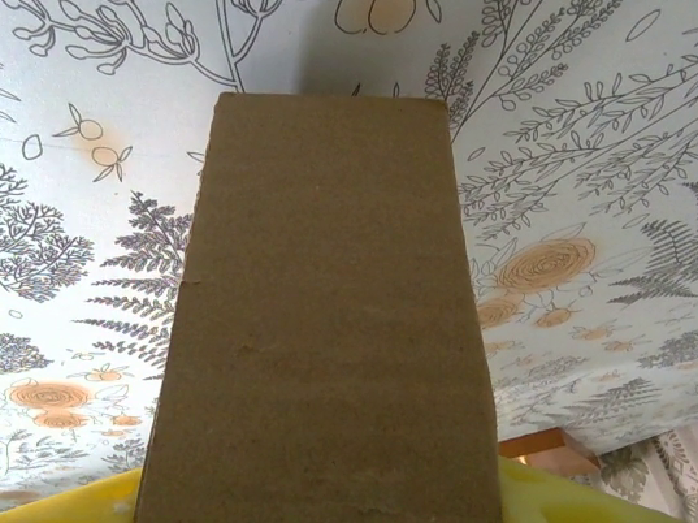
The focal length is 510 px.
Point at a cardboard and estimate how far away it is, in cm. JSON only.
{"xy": [320, 472], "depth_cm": 7.2}
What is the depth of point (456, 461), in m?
0.073
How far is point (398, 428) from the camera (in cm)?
7.5
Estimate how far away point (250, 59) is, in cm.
11.4
